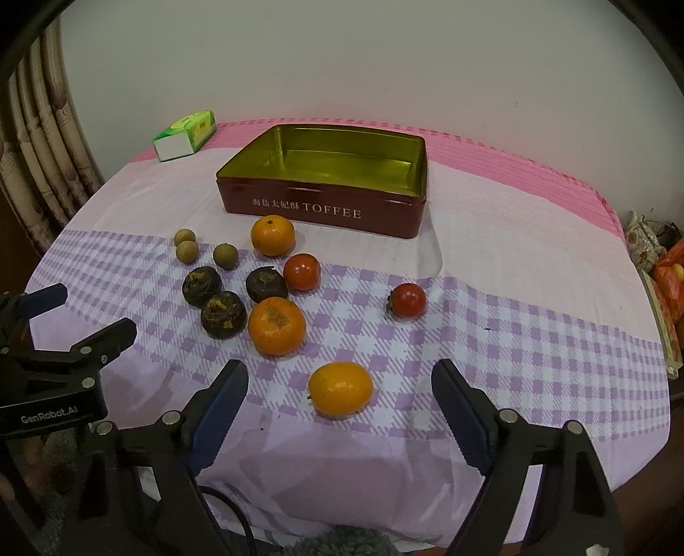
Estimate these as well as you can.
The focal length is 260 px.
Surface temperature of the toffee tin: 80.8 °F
(1) checking depth order, the small orange seen at (340, 388) or the empty red toffee tin seen at (325, 210) nearer the camera?
Solution: small orange
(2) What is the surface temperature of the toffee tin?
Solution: The toffee tin's surface temperature is 80.8 °F.
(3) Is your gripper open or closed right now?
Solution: Your gripper is open.
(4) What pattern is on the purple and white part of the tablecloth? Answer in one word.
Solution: Checked
(5) Distance from camera: which is greater, the surface at (539, 434) or the surface at (367, 149)?
Solution: surface at (367, 149)
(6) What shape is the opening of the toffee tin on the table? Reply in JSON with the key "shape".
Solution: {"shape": "rectangular"}
